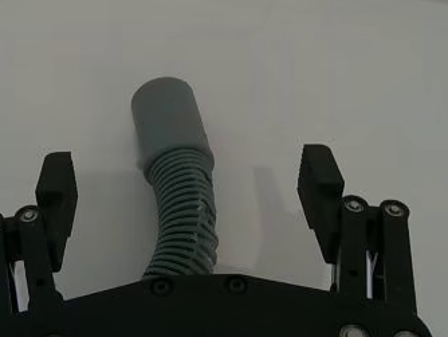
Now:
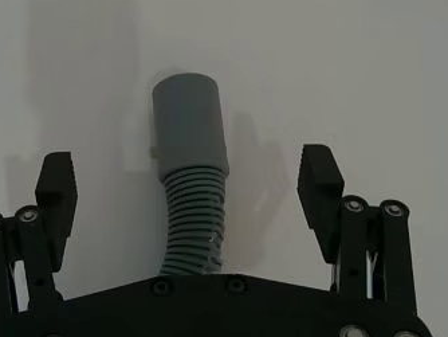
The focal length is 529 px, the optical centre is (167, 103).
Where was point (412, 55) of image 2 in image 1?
[376, 57]
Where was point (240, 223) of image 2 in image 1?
[235, 218]
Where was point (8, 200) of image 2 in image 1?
hidden
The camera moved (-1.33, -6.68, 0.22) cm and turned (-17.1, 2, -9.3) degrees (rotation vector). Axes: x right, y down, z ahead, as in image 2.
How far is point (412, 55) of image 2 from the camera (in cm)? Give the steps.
Match in image 1: (376, 57)
Lens distortion: small
Without the rotation = (376, 57) rotated by (17.1, -2, 9.3) degrees = (386, -73)
Disparity in y = -73 - 55 = -128 px
Pixels from centre = -73 - 103 = -176 px
Depth = (focal length · move down - pixels from centre · move ahead) / disparity = (529 · (-6.68) - (-176) · 0.22) / (-128) = (-3533.72 - (-38.72)) / (-128) = -3495 / (-128) = 27.3 cm
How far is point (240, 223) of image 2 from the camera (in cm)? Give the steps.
Match in image 1: (235, 218)
Lens distortion: small
Without the rotation = (235, 218) rotated by (17.1, -2, 9.3) degrees = (209, 67)
Disparity in y = 67 - 223 = -156 px
Pixels from centre = 67 - 103 = -36 px
Depth = (focal length · move down - pixels from centre · move ahead) / disparity = (529 · (-6.68) - (-36) · 0.22) / (-156) = (-3533.72 - (-7.92)) / (-156) = -3525.8 / (-156) = 22.6 cm
